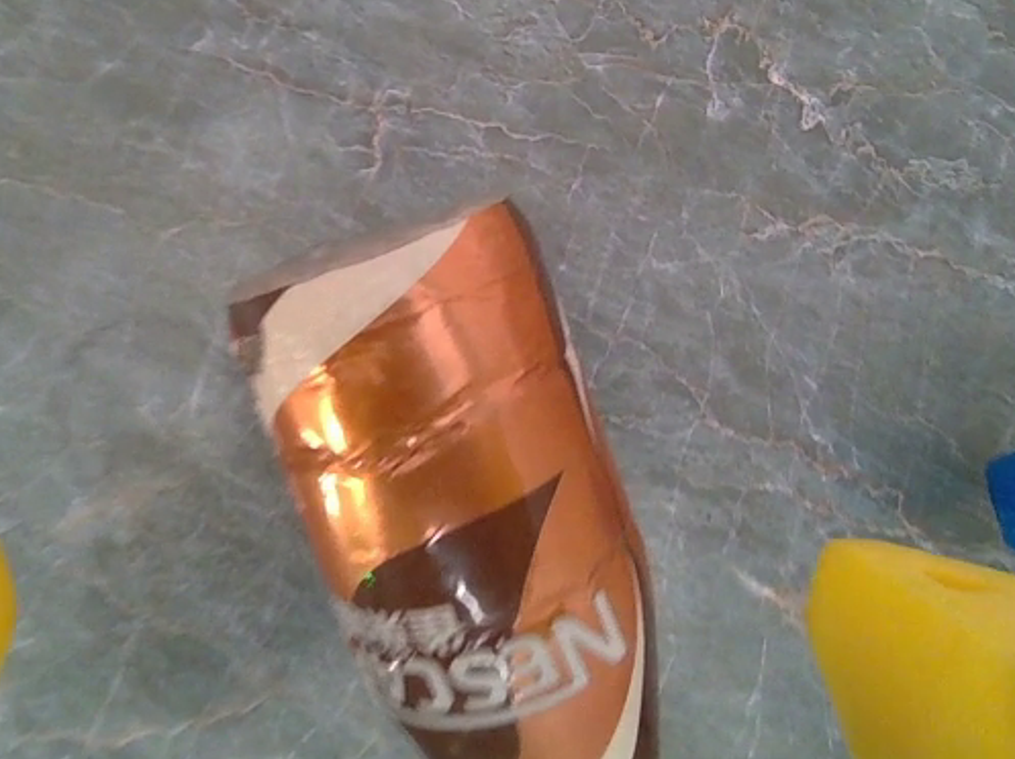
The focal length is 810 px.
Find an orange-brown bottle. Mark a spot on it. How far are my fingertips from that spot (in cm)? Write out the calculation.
Where the fingertips would meet: pixel (408, 576), depth ≈ 9.4 cm
Orange-brown bottle: pixel (411, 360), depth ≈ 11.9 cm
Ahead = object depth − fingertip depth = 11.9 − 9.4 = 2.5 cm
Right of the fingertips ≈ 0.1 cm
Down from the fingertips ≈ -2.3 cm
Straight-line distance = √(ahead² + right² + down²) = √(2.5² + 0.1² + (-2.3)²) = 3.4 cm
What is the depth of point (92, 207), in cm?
17.6
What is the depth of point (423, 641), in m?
0.12
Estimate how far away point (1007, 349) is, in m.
0.20
